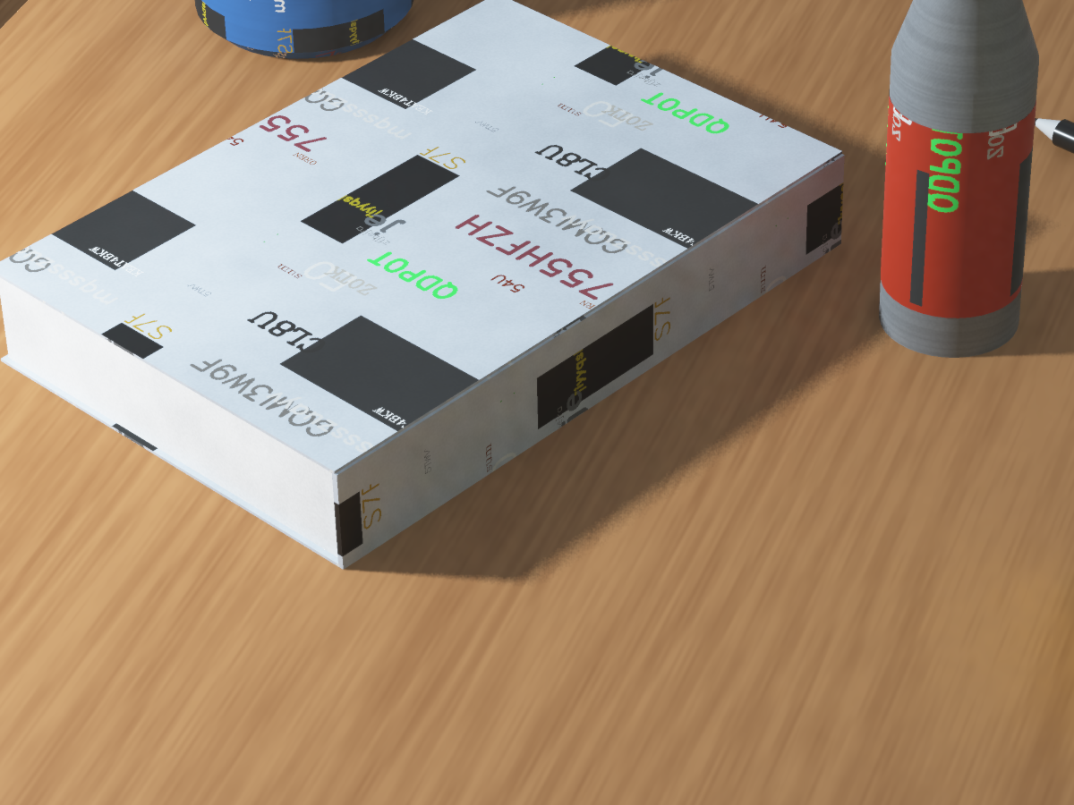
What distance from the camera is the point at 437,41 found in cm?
115.2

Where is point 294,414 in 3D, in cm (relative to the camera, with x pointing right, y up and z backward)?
(-7.0, -0.3, -98.4)

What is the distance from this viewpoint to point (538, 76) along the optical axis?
1.132 meters

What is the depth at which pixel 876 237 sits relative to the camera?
3.655 ft

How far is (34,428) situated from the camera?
104.0 centimetres

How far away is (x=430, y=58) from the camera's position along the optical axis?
114.3 centimetres

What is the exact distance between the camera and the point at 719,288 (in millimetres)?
1068

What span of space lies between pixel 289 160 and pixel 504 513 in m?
0.159

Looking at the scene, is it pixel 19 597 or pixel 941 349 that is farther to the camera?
pixel 941 349

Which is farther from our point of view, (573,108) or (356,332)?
(573,108)

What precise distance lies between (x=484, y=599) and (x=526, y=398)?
7.4cm

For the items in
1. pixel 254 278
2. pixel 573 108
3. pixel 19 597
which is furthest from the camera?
pixel 573 108

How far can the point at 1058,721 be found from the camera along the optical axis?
3.031 ft

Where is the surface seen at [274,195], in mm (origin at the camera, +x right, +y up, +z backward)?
(-83, 65, -1077)

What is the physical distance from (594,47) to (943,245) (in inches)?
6.59

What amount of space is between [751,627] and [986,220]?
0.516 ft

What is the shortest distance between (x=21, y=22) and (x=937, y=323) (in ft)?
1.239

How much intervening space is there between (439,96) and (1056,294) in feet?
0.691

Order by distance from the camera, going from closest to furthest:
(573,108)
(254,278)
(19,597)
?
(19,597) < (254,278) < (573,108)

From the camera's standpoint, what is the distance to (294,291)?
103.4cm

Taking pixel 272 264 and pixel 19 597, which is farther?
pixel 272 264

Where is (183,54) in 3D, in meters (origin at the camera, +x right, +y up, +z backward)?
(-0.125, 0.124, -1.217)

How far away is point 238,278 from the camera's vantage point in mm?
1040
